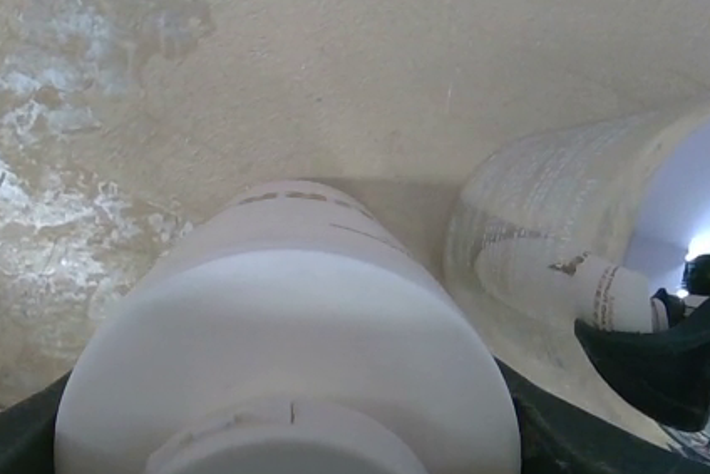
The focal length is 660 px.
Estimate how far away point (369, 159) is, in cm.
21.8
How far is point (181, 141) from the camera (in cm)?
21.4
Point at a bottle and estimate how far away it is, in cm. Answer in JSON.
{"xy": [288, 446], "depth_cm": 7.0}
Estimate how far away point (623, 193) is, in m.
0.116
